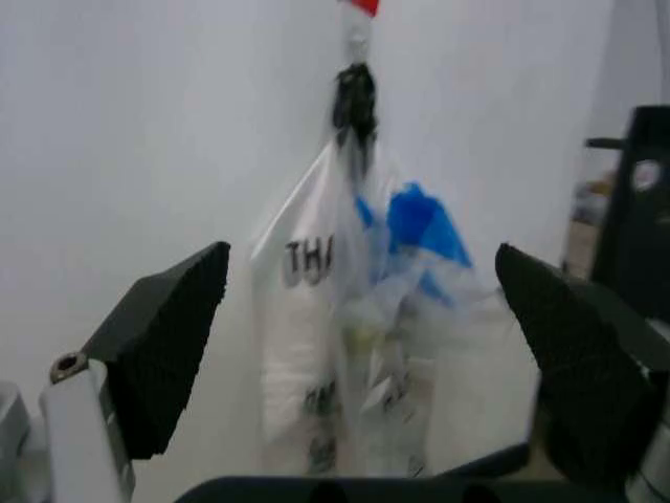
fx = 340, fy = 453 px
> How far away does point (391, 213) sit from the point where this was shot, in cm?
Depth: 45 cm.
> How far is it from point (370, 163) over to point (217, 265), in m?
Just about 0.38 m.
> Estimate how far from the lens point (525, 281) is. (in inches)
Its depth is about 4 in.
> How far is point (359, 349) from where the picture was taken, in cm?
Looks like 49 cm.
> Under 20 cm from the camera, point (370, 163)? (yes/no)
No.
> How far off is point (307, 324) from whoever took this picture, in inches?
Estimated at 18 in.
